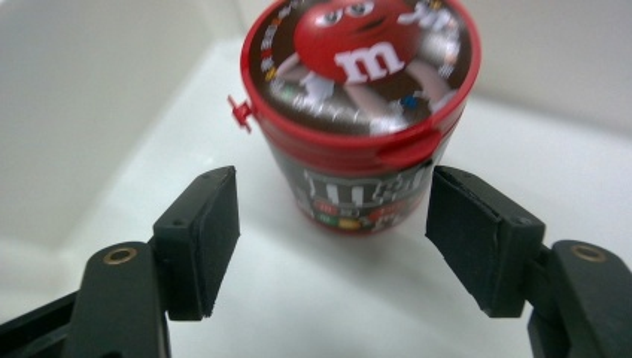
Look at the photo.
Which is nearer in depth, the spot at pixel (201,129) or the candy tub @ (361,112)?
the candy tub @ (361,112)
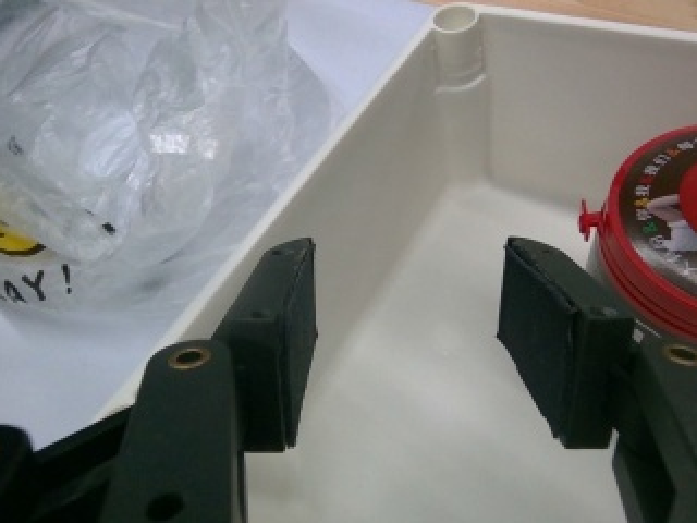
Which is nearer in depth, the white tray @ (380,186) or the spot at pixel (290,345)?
the spot at pixel (290,345)
